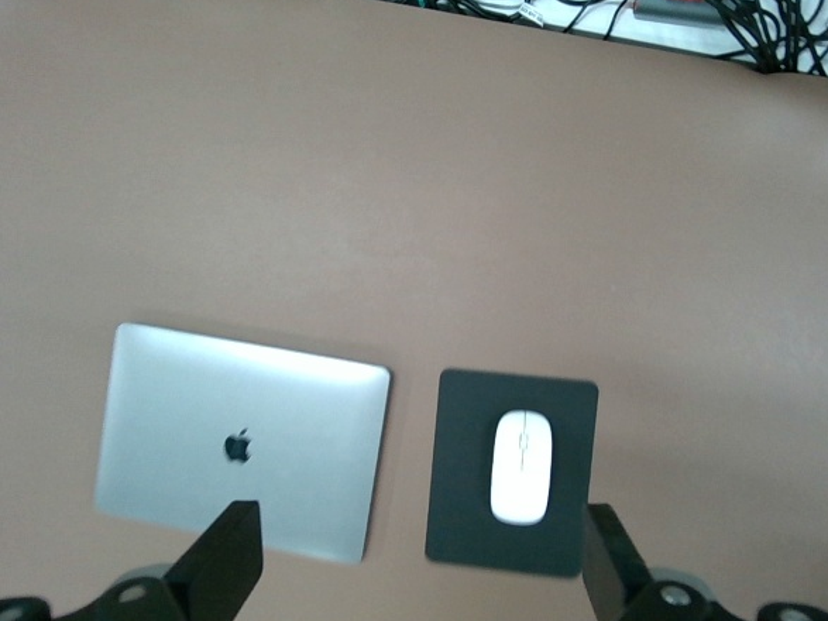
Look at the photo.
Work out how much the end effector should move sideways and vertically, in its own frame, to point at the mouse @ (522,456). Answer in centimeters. Right: 7.5 cm / down: 10.0 cm
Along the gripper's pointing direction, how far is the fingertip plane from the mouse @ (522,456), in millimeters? About 366 mm
